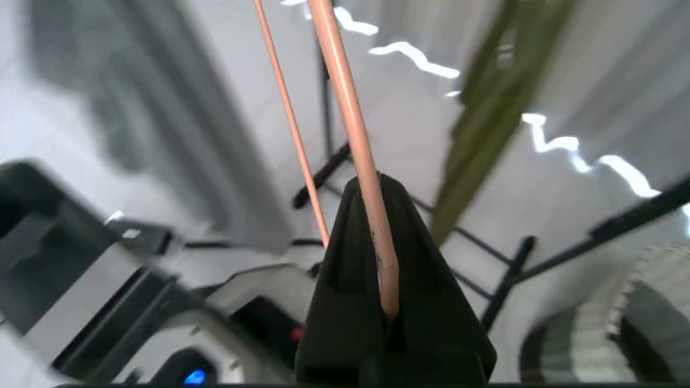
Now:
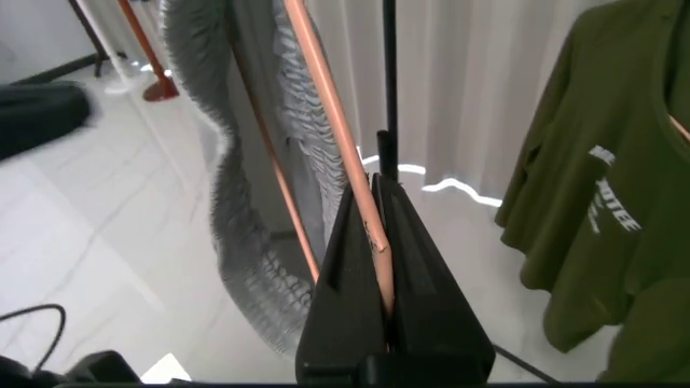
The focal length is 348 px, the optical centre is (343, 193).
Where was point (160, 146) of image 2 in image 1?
out of view
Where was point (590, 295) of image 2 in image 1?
[485, 139]
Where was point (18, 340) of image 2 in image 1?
out of view
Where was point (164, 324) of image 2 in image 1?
[101, 171]
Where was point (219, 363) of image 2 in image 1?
[161, 206]
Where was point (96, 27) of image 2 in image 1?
out of view
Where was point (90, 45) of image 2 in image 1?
out of view
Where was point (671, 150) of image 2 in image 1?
out of view
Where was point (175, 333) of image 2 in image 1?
[113, 179]
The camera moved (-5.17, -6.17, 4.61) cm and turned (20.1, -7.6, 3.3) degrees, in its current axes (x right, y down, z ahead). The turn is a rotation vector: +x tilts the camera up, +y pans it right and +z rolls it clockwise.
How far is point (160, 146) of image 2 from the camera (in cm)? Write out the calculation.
Match in image 1: out of view, so can't triangulate
Depth ~ 209.3 cm
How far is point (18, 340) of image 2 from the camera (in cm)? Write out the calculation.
Match in image 1: out of view, so can't triangulate
Depth ~ 125.1 cm
